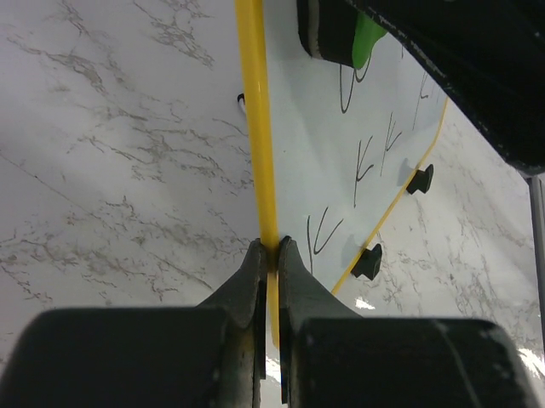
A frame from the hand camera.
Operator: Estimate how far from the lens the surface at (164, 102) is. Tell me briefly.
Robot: I'd say 0.229 m.
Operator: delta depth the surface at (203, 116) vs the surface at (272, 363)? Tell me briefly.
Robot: About 0.136 m.
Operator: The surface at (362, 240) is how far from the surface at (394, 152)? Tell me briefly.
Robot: ~0.072 m
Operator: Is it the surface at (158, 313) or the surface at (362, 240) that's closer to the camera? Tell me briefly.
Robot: Going with the surface at (158, 313).
